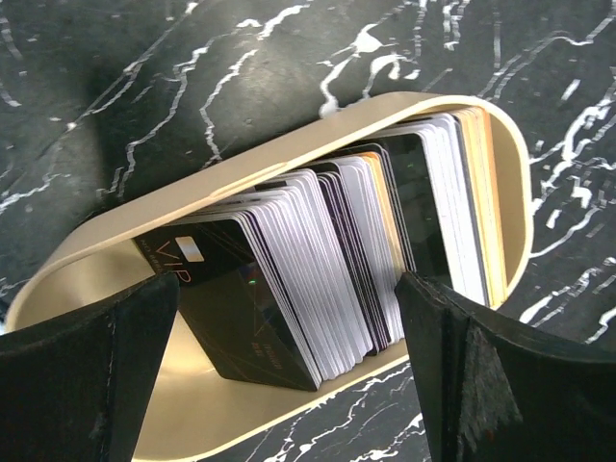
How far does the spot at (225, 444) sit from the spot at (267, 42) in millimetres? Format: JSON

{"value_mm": 158}

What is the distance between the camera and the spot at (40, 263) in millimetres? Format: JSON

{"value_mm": 150}

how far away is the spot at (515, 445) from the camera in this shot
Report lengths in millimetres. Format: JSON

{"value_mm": 74}

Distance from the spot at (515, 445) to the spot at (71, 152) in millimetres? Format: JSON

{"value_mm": 159}

